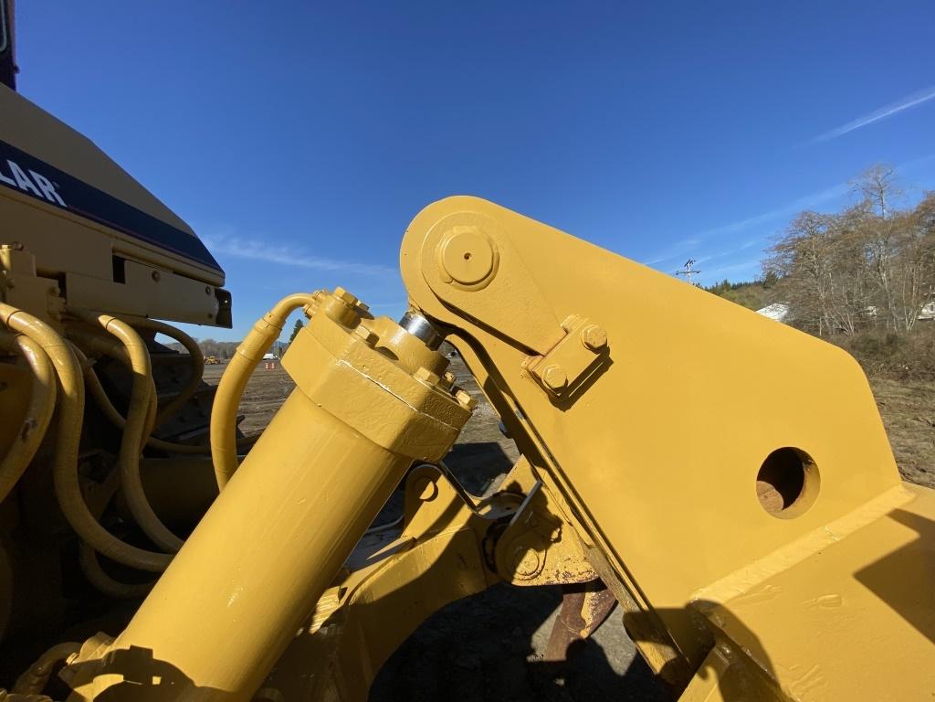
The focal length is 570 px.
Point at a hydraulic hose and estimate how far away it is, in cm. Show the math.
Position in the image: (134, 428)
Edge pixels: (118, 319), (159, 546)
Span in the image = √((159 - 118)² + (546 - 319)²) = 231 px
True span ≈ 40.1 cm
Distance = focal length × true span / span in the image = 570 × 40.1 / 231 = 98.9 cm
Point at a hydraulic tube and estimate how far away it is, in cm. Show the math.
Position in the image: (239, 382)
Edge pixels: (219, 486), (288, 296)
Span in the image = √((288 - 219)² + (486 - 296)²) = 202 px
True span ≈ 31.9 cm
Distance = focal length × true span / span in the image = 570 × 31.9 / 202 = 90.0 cm
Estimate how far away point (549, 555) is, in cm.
122.5
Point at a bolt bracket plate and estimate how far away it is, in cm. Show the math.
Position in the image: (569, 360)
Edge pixels: (542, 388), (593, 324)
Span in the image = √((593 - 542)² + (388 - 324)²) = 82 px
True span ≈ 10.9 cm
Distance = focal length × true span / span in the image = 570 × 10.9 / 82 = 75.8 cm
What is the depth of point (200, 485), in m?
1.44
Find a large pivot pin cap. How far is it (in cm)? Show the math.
Position in the image: (467, 258)
Edge pixels: (449, 231), (485, 284)
Span in the image = √((485 - 449)² + (284 - 231)²) = 64 px
True span ≈ 8.6 cm
Distance = focal length × true span / span in the image = 570 × 8.6 / 64 = 76.6 cm
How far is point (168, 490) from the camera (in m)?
1.44
